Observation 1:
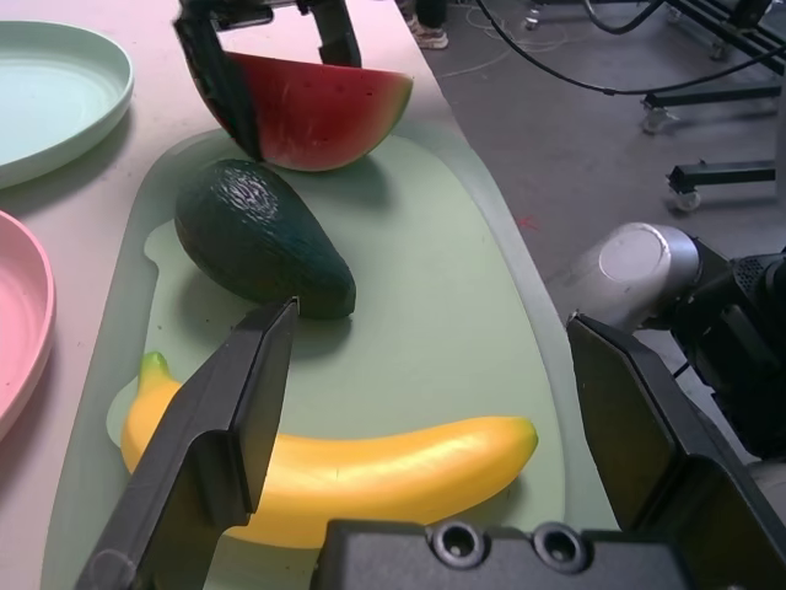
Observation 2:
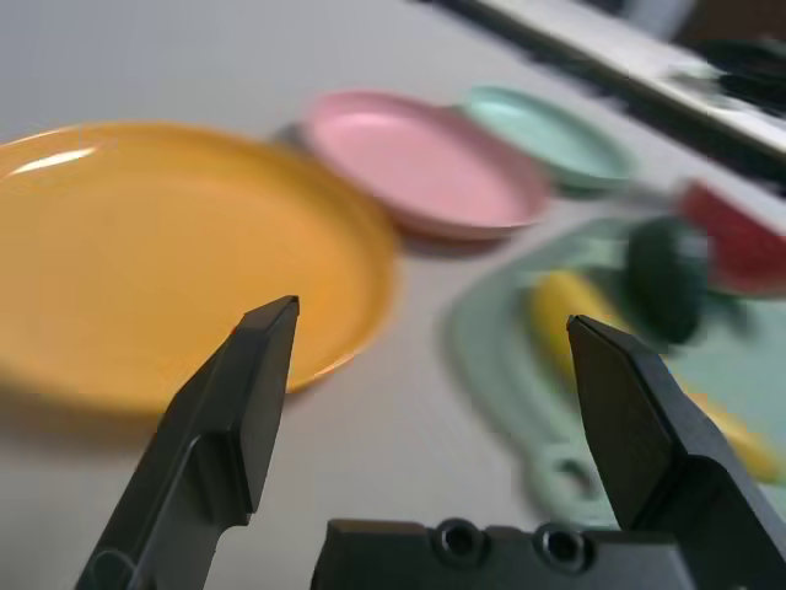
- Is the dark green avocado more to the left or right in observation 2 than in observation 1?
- right
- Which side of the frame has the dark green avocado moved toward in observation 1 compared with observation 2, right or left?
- left
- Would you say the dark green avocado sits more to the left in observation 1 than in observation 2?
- yes
